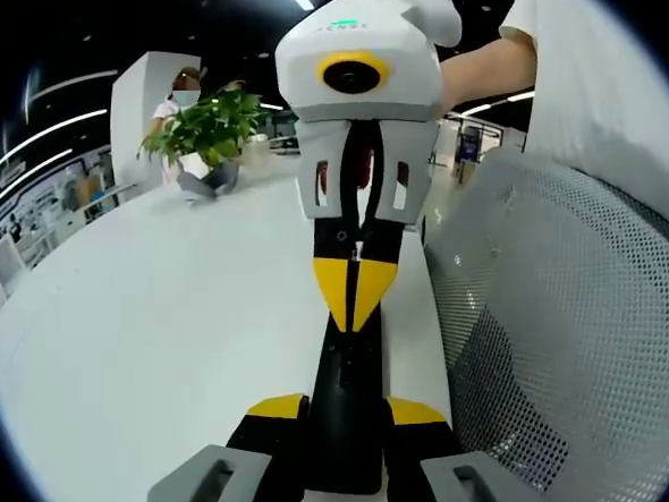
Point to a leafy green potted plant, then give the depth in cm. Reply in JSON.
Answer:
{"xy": [205, 128], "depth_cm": 50.3}

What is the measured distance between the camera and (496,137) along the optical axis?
3839 mm

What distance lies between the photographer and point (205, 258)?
27.2 centimetres

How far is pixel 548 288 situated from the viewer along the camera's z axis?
10.0 centimetres

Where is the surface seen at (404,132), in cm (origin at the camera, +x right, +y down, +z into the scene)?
(3.7, -6.7, 11.8)

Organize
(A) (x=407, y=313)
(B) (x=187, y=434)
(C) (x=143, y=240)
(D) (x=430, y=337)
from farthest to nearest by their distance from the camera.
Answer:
(C) (x=143, y=240)
(A) (x=407, y=313)
(D) (x=430, y=337)
(B) (x=187, y=434)

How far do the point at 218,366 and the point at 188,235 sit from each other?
28.0 cm

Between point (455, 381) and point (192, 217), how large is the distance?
503 mm

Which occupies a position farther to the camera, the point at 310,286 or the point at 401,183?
the point at 310,286

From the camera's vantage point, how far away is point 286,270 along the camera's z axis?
0.812 feet

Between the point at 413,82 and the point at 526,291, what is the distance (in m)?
0.14

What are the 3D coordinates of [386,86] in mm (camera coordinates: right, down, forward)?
(23, -78, 92)

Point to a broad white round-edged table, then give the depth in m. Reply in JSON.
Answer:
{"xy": [144, 325], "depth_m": 0.165}

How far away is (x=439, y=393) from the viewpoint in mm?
120

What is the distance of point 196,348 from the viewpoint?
151 mm

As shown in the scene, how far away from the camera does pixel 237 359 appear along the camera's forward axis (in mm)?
146

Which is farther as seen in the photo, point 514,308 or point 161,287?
point 161,287

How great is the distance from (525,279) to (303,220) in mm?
314

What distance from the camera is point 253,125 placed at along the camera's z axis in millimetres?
579
